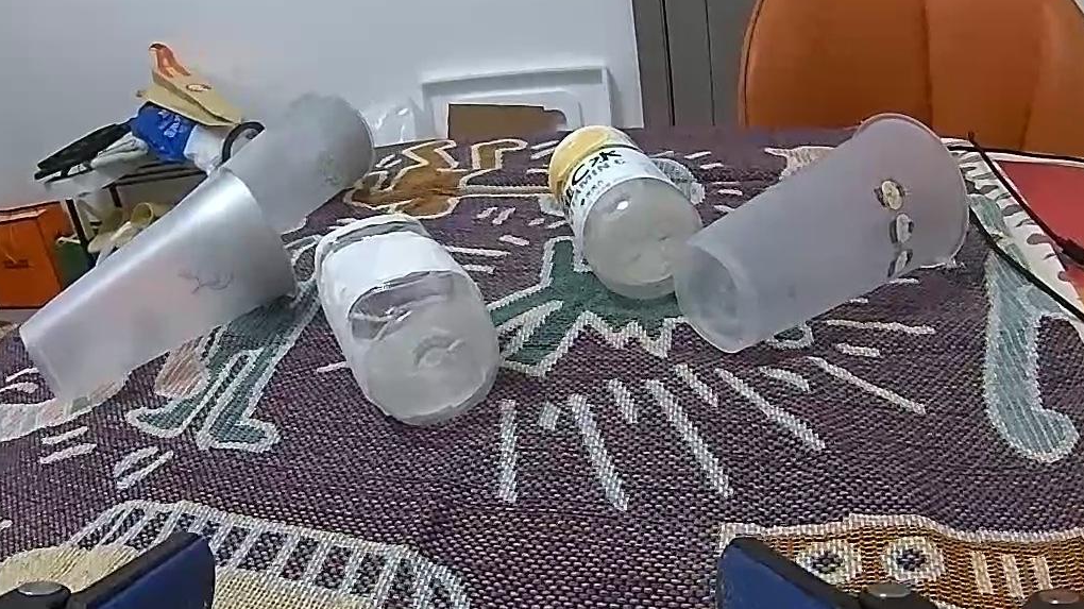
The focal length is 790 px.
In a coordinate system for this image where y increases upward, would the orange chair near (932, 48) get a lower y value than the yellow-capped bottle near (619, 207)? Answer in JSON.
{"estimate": "no"}

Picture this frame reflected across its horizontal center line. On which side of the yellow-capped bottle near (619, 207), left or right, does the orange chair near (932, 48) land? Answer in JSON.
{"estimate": "right"}

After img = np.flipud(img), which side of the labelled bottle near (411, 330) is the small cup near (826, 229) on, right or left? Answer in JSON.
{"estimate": "right"}

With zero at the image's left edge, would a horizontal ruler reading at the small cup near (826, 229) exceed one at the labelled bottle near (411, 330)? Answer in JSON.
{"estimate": "yes"}

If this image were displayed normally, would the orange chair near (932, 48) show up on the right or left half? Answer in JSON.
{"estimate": "right"}

